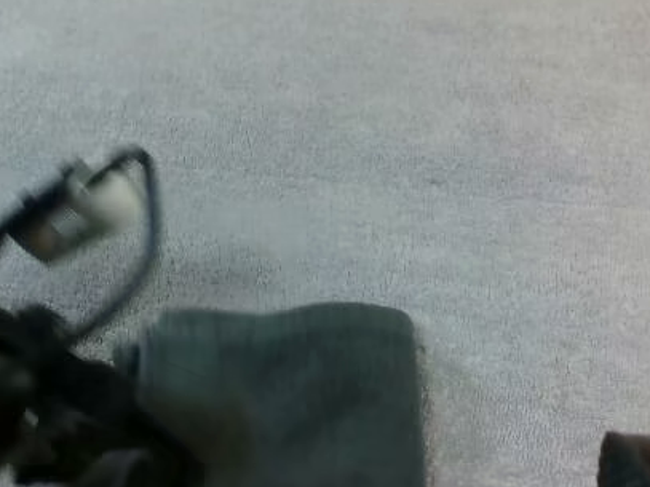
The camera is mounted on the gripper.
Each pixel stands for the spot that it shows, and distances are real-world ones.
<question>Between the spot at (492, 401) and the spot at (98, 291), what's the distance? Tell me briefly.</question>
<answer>roughly 0.224 metres</answer>
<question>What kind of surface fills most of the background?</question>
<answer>A pale, grey, textured surface</answer>
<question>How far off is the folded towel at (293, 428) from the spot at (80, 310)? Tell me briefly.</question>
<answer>My estimate is 0.142 metres.</answer>
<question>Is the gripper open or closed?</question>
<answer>Can't tell from this view</answer>
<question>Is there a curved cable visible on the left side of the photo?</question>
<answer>Yes, a dark cable curves through the left side.</answer>
